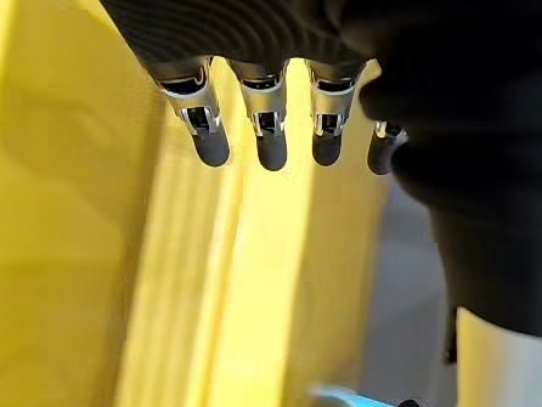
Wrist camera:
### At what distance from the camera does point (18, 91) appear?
Relative to the camera, point (18, 91) sits at a depth of 290 millimeters.

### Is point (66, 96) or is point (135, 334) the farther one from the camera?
Between point (66, 96) and point (135, 334), the one lying at greater depth is point (66, 96).

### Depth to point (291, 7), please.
The distance from the camera to point (291, 7) is 71 millimeters.

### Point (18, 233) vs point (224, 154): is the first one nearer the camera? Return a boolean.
false

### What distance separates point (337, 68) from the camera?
The camera is separated from point (337, 68) by 120 millimeters.

